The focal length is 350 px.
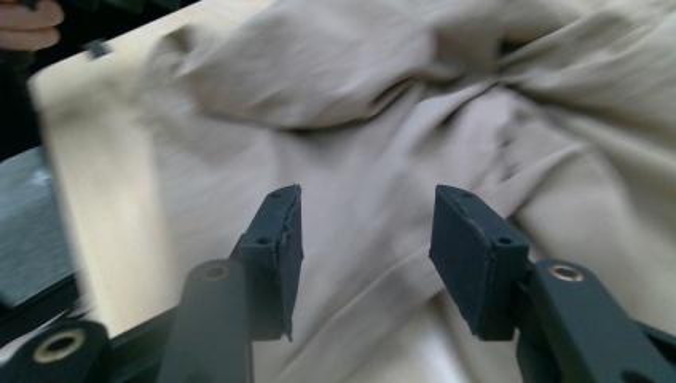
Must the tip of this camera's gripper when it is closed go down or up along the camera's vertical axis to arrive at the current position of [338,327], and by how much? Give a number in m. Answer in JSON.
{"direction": "down", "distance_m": 0.043}

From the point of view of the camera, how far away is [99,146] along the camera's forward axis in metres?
0.27

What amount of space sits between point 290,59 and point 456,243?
0.15 meters

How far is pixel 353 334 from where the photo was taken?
127mm

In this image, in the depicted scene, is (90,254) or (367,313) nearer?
(367,313)

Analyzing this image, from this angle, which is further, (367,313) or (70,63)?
(70,63)

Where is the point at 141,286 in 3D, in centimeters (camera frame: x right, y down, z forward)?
(-10.9, 5.2, 19.1)

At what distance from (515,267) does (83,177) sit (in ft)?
0.95

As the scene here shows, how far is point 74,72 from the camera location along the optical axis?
0.36 m

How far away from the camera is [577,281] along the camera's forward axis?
0.07 meters

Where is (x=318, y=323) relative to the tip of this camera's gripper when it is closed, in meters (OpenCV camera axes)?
(-0.016, 0.043, 0.024)

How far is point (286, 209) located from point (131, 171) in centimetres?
21.7

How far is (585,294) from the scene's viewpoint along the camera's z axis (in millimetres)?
62

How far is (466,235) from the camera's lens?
0.08m

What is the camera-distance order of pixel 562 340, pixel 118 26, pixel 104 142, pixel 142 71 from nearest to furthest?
pixel 562 340 < pixel 104 142 < pixel 142 71 < pixel 118 26

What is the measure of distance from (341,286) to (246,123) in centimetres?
12.1

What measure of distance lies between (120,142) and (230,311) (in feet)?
0.89

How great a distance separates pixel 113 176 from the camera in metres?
0.25

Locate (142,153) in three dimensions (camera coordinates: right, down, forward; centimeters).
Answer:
(-14.7, -2.9, 26.0)

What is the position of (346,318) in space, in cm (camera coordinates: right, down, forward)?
(0.4, 4.8, 13.2)

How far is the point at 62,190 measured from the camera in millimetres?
247

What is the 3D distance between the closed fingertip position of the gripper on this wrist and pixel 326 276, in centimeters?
5.1

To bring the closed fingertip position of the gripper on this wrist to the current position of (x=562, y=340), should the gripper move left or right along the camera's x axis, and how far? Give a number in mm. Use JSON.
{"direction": "right", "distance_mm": 27}

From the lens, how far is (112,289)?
7.54 inches

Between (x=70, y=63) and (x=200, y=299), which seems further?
(x=70, y=63)

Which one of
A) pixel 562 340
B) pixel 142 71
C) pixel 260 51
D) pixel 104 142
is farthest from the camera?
pixel 142 71

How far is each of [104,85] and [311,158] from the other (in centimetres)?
25.7
